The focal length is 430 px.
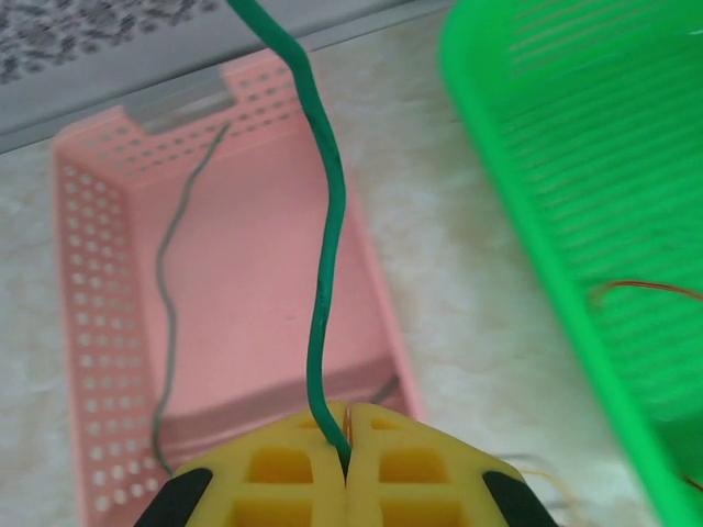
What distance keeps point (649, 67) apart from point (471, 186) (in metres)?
0.167

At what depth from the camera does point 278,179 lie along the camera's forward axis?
36.7cm

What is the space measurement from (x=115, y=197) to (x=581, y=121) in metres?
0.390

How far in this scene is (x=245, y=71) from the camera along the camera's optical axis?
31.7 centimetres

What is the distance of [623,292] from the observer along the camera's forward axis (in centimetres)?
29.9

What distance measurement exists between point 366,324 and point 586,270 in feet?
0.533

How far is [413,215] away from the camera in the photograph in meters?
0.346

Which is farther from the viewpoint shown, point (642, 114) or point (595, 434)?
point (642, 114)

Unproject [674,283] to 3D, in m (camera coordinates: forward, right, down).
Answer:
(0.294, 0.228, 0.011)

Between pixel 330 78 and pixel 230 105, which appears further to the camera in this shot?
pixel 330 78

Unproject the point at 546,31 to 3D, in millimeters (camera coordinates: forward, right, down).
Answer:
(311, 147, -171)

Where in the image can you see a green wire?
[327, 253]

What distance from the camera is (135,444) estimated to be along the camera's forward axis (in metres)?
0.303

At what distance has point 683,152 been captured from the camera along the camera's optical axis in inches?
12.40

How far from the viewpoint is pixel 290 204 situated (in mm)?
359

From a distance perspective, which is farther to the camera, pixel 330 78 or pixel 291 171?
pixel 330 78

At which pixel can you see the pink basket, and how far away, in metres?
(82, 331), 0.291 metres

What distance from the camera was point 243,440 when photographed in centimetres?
7.4
